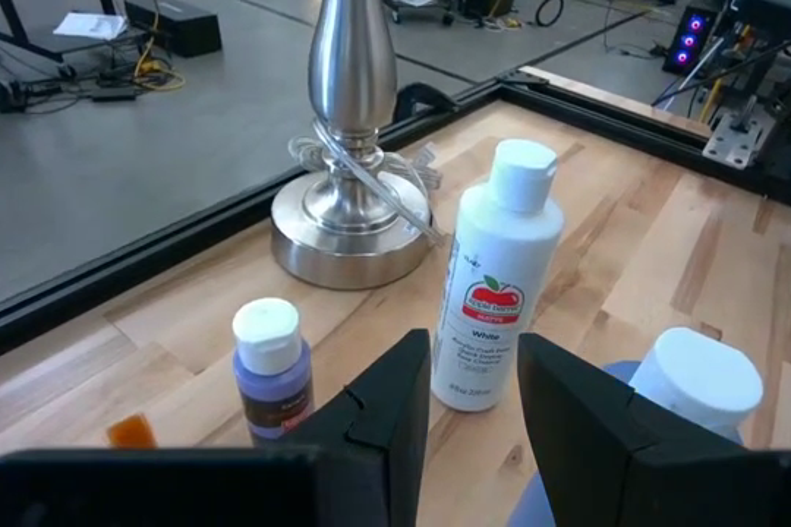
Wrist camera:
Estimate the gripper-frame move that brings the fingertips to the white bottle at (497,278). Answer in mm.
The TCP reaches the white bottle at (497,278) after a tool-frame translation of 19 millimetres to the right, 23 millimetres down and 106 millimetres forward.
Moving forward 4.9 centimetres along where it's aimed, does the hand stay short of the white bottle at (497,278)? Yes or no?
yes
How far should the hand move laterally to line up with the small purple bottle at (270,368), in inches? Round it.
Roughly 3 inches to the left for the small purple bottle at (270,368).
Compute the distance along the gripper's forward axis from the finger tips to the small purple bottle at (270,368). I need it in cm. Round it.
Around 8 centimetres to go.
